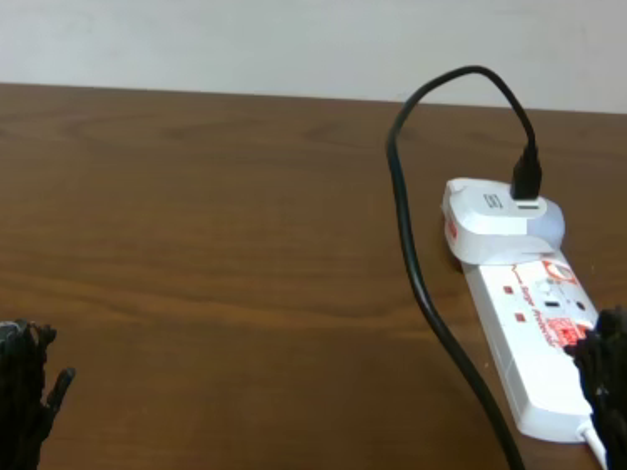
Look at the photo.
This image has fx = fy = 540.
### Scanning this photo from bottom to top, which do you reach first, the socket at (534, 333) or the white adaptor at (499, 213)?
The socket.

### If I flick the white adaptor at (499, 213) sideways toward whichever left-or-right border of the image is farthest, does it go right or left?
Left.

